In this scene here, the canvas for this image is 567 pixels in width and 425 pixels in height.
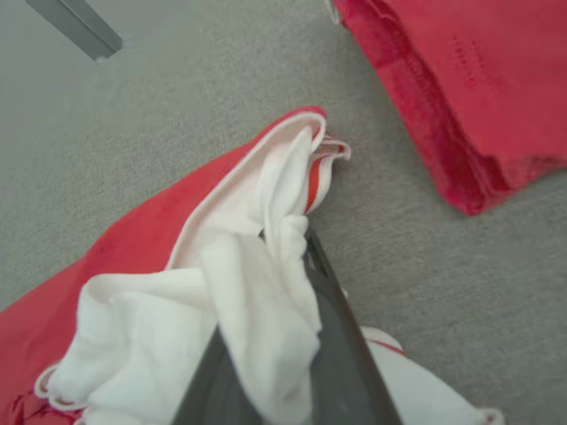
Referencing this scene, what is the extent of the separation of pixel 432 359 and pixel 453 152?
84mm

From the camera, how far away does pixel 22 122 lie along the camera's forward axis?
0.282 metres

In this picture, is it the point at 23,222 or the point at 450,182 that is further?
the point at 23,222

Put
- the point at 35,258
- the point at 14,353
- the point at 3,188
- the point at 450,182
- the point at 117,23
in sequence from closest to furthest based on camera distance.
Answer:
the point at 450,182, the point at 14,353, the point at 35,258, the point at 3,188, the point at 117,23

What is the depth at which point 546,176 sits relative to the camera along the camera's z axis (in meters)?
0.126

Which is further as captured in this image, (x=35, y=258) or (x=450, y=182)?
(x=35, y=258)

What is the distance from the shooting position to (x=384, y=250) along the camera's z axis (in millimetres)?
136

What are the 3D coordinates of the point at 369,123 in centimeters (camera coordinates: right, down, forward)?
(4.6, -4.8, 15.8)

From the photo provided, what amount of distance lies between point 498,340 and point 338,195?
0.292ft

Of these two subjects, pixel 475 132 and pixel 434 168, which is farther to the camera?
pixel 434 168

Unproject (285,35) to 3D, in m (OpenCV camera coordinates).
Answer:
(0.001, -0.122, 0.200)

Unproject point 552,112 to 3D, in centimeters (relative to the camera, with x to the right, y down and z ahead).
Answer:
(9.2, -3.4, 9.8)

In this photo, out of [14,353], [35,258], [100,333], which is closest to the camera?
[100,333]

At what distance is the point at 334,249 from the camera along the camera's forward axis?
14.2 cm

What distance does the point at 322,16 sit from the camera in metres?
0.196

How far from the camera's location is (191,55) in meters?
0.226

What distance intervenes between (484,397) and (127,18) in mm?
677

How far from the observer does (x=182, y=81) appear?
217mm

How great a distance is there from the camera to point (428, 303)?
12.5 centimetres

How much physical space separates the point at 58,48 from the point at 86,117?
1.402 feet

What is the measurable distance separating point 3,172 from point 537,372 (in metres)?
0.404

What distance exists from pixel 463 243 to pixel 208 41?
0.224 meters

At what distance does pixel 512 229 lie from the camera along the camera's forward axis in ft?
0.407
